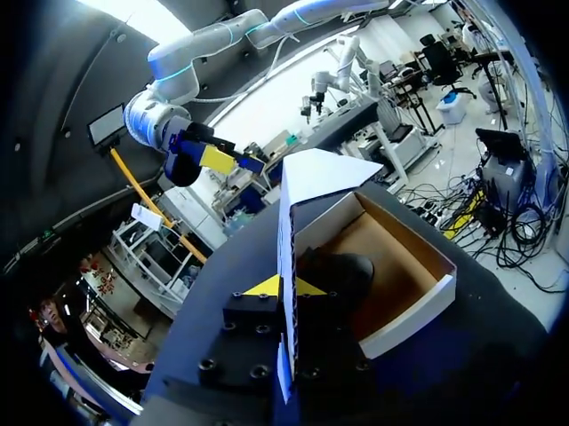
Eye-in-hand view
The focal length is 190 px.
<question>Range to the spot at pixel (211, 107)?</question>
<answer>roughly 3.887 m</answer>
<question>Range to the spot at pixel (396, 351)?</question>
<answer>roughly 0.087 m</answer>
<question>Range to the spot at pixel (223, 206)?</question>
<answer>roughly 4.612 m</answer>
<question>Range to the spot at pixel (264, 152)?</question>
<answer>roughly 4.483 m</answer>
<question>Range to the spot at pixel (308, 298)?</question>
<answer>roughly 0.086 m</answer>
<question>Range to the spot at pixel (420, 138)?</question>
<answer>roughly 1.359 m</answer>
